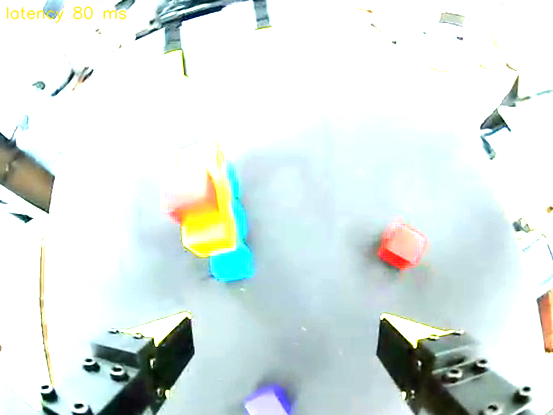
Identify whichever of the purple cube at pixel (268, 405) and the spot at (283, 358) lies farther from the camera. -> spot at (283, 358)
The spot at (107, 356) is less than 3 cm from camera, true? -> no
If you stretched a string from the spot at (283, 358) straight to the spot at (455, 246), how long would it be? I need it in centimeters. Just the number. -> 22.3
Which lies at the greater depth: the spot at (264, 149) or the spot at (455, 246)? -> spot at (264, 149)
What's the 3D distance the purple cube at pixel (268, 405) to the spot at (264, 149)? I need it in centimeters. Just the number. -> 27.9
